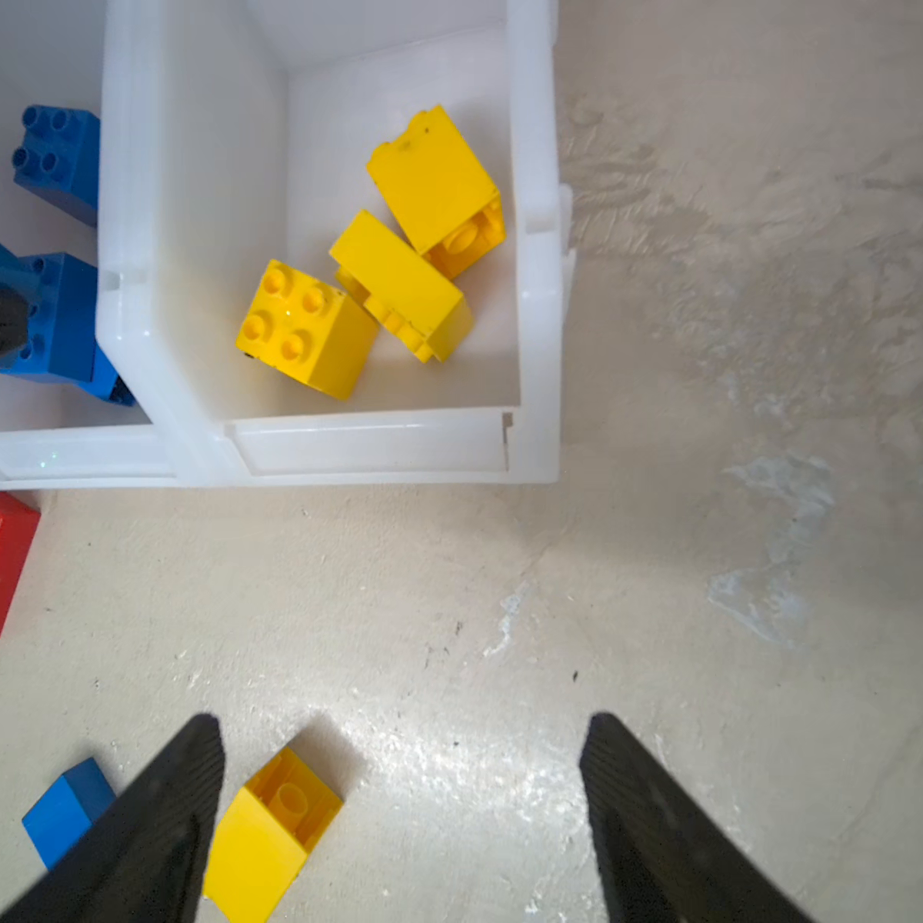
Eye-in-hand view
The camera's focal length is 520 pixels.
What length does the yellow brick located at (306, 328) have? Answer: approx. 45 millimetres
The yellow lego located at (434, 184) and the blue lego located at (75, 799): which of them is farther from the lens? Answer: the blue lego
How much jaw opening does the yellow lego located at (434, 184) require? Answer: approx. 32 millimetres
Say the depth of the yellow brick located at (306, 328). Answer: approx. 174 millimetres
